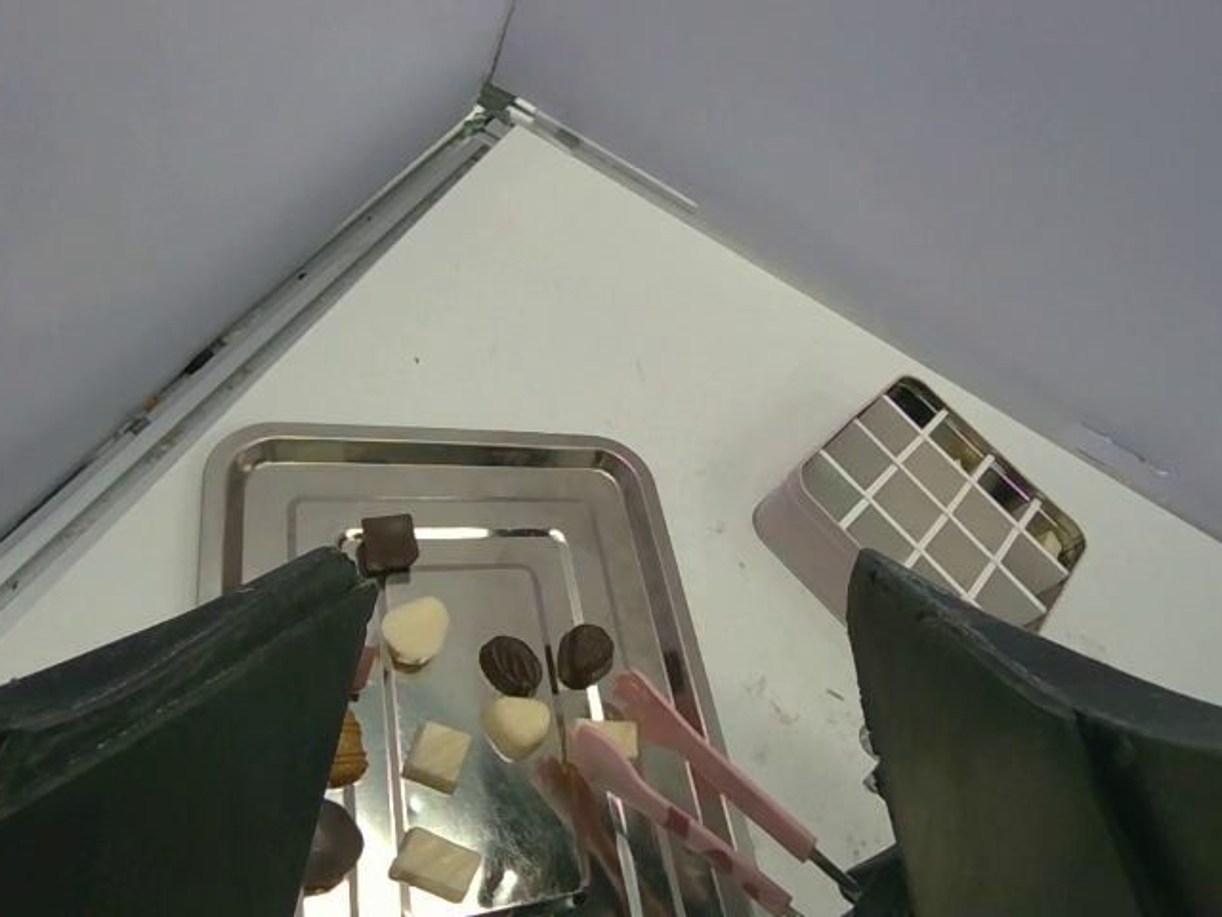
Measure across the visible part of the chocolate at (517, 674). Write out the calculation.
True size ≈ 3.5 cm
Edges: (490, 641), (533, 694)
Size in the image = √((533 - 490)² + (694 - 641)²) = 68 px
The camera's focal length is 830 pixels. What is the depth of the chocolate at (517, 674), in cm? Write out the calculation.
Distance = focal length · true size / size in the image = 830 · 3.5 / 68 = 42.7 cm
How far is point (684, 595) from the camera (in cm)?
50.5
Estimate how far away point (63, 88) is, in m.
0.308
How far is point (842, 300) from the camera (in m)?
0.743
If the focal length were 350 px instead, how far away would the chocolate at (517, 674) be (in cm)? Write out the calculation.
Distance = focal length · true size / size in the image = 350 · 3.5 / 68 = 18.0 cm
